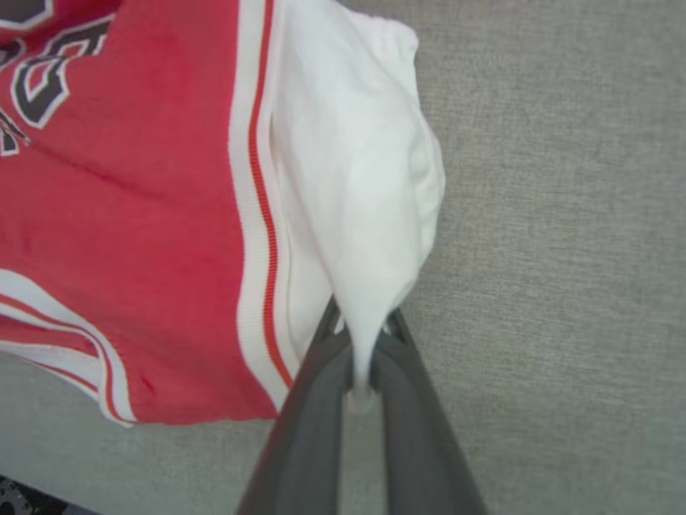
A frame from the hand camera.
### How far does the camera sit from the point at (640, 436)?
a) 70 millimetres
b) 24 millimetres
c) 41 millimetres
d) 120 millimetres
d

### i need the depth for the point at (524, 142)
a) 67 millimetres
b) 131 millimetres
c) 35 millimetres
b

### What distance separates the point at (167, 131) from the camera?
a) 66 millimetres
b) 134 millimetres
b

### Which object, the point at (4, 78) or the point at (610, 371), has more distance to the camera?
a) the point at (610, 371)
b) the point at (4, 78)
b

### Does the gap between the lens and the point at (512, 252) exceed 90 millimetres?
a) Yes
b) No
a

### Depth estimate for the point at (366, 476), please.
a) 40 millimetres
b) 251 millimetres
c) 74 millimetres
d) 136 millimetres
d

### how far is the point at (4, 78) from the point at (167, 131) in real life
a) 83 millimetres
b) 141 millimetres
a

